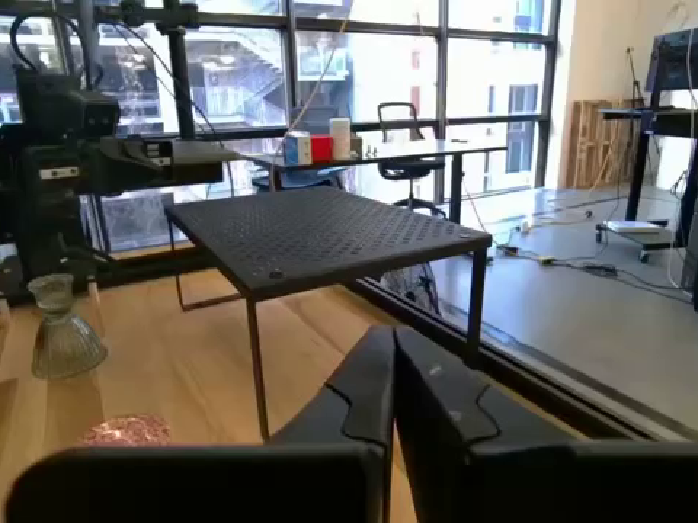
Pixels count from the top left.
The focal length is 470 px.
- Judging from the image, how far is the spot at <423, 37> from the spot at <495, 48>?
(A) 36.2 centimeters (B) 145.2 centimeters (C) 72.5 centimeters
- C
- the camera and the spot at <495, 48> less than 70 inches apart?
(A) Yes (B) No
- B
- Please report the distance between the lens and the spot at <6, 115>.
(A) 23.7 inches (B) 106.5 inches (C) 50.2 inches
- B
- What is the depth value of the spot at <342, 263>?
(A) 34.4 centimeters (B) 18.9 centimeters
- A
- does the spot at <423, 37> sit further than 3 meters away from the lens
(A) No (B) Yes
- B
